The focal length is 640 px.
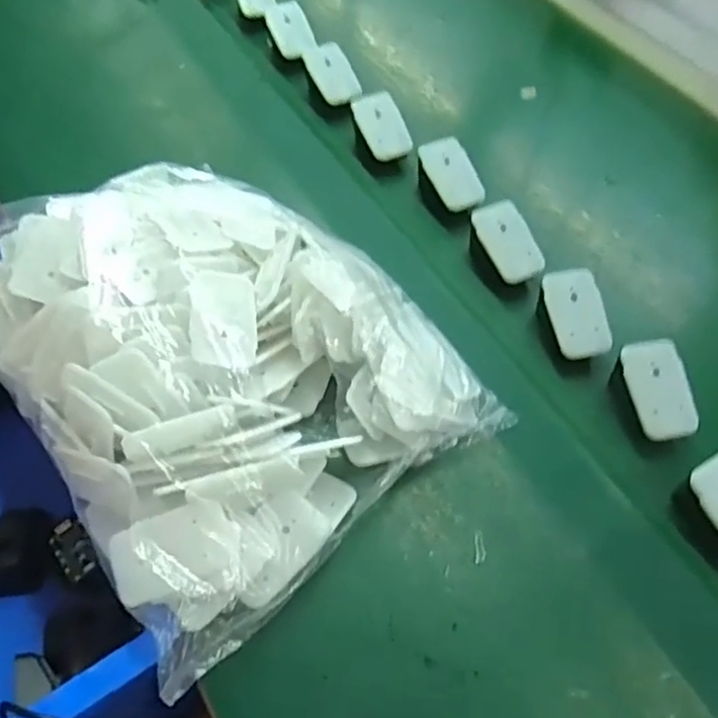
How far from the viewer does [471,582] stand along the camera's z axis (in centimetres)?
41.5

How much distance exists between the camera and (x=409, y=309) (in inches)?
18.70

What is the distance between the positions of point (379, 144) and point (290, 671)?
45.5 cm

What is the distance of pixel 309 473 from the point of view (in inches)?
17.03

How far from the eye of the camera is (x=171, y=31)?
72.1 cm

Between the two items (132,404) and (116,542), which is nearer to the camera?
(116,542)

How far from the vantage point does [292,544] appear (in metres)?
0.396

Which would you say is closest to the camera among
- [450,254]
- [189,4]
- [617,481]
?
[617,481]

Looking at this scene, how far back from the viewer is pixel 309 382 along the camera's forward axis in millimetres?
479

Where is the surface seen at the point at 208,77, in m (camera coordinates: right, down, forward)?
(-0.160, -0.301, 0.685)

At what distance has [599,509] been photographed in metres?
0.475

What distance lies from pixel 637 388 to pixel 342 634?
266 millimetres

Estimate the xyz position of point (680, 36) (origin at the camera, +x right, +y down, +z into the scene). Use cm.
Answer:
(38.1, -38.2, 76.1)

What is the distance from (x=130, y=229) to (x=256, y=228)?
9.4cm

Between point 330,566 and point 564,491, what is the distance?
0.195m

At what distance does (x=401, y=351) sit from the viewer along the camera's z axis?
0.432m

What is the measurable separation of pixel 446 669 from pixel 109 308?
308 millimetres

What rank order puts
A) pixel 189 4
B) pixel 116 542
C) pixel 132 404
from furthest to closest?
pixel 189 4 > pixel 132 404 > pixel 116 542

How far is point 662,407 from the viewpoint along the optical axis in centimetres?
45.8

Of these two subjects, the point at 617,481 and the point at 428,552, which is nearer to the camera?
the point at 428,552

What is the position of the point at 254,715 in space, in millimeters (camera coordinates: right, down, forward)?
(-60, 205, 369)

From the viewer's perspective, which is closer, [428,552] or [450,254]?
[428,552]
